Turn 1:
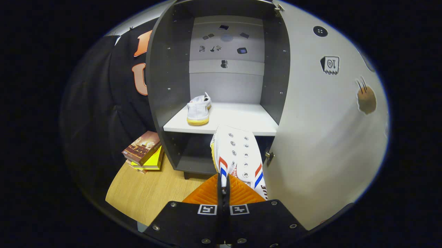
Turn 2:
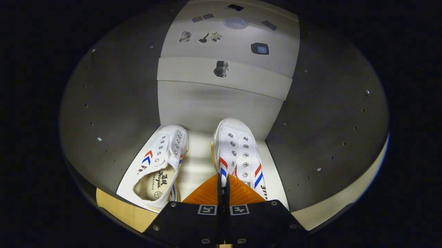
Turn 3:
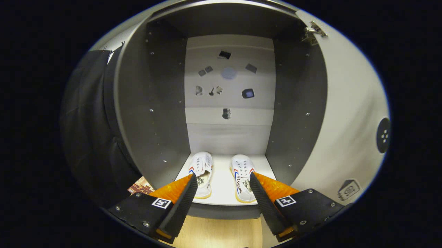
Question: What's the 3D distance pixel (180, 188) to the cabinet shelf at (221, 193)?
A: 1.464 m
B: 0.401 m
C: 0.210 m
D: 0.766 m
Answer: C

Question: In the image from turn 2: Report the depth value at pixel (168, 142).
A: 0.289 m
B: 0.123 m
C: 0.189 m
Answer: C

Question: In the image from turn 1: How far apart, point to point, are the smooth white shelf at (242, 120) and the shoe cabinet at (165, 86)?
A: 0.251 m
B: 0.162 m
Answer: A

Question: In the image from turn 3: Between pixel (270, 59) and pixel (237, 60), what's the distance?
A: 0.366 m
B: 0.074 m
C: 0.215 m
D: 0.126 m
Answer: D

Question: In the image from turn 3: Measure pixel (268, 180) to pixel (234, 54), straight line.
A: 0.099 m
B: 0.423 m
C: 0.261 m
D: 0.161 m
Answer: B

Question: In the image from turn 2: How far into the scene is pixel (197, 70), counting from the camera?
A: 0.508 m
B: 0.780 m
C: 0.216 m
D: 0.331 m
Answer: C

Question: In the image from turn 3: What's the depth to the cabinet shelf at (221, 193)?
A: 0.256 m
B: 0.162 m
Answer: A

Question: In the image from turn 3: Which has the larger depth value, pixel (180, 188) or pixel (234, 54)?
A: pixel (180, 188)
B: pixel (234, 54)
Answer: B

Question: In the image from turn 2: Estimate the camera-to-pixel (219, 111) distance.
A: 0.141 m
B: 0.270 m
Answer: B

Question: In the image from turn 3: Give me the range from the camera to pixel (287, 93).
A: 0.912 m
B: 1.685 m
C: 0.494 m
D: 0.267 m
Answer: D

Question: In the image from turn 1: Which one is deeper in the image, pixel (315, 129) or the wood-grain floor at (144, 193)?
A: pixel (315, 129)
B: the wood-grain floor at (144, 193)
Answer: B

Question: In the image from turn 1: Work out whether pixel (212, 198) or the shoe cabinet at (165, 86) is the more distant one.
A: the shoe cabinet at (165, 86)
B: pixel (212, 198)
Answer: A

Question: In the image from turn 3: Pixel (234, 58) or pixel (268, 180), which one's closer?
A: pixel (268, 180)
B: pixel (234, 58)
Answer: A

